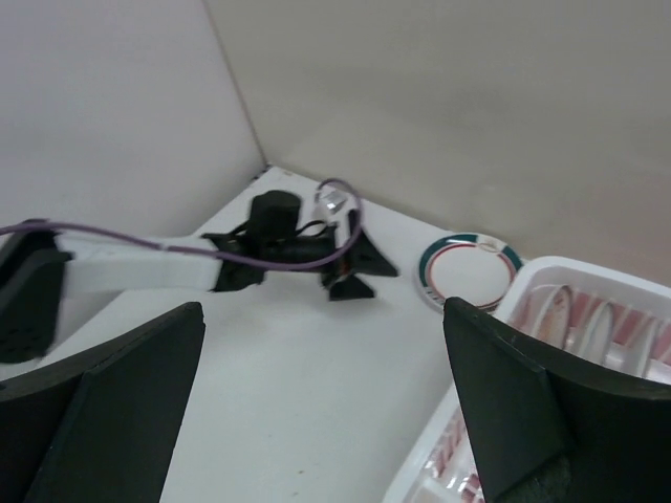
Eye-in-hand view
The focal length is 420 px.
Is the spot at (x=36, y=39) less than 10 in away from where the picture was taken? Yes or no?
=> No.
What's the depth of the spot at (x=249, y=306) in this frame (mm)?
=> 756
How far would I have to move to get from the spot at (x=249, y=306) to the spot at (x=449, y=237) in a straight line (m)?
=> 0.389
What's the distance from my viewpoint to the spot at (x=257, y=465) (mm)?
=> 571
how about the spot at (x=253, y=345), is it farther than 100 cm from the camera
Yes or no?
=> No.
